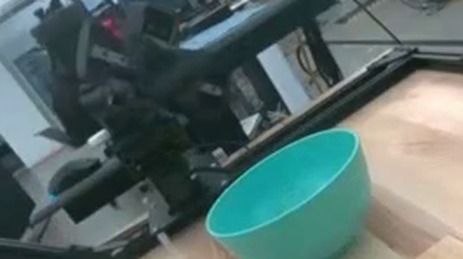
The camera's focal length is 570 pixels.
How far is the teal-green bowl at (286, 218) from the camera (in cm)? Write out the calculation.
Actual size ≈ 12.6 cm
Opposite edges: (225, 245), (368, 174)
Size in pixels = √((368 - 225)² + (245 - 174)²) = 160 px
Depth = focal length × actual size / size in pixels = 570 × 12.6 / 160 = 44.9 cm
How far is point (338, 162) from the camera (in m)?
0.52
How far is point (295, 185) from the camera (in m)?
0.55
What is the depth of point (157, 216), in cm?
76.8
